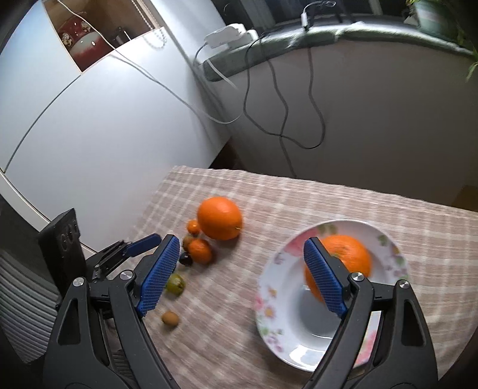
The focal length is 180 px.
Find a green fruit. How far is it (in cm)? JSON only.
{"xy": [175, 285], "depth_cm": 24.9}
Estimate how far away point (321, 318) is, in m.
0.157
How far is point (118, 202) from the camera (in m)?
0.417
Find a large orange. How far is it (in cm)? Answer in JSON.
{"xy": [220, 217], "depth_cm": 25.4}
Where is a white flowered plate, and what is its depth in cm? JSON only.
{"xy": [298, 327], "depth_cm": 15.9}
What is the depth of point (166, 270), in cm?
8.9
